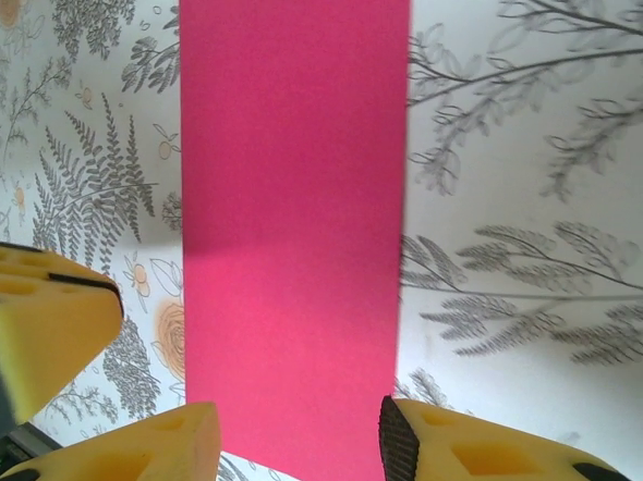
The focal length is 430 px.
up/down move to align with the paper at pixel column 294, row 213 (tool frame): 0.9 inches up.
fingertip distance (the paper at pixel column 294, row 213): 3.0 inches.
